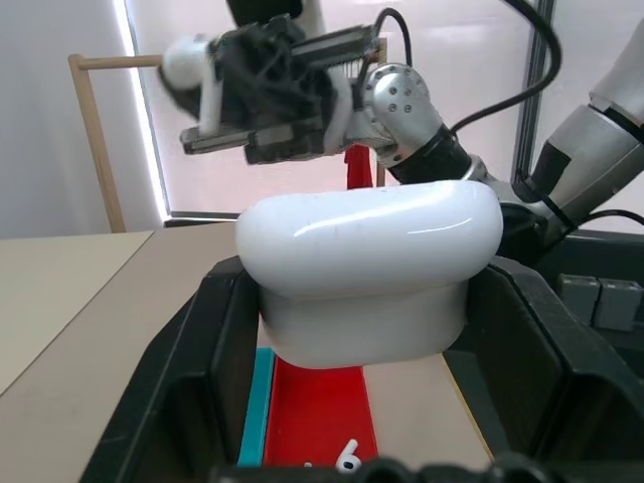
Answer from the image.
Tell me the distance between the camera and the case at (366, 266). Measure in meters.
0.078
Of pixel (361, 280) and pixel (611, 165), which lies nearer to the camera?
pixel (361, 280)
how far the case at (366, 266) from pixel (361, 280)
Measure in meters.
0.003
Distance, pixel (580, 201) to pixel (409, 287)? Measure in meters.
0.312
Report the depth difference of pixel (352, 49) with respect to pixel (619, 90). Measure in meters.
-0.112
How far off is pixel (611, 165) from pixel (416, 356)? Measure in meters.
0.300
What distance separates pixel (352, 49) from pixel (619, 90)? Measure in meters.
0.235
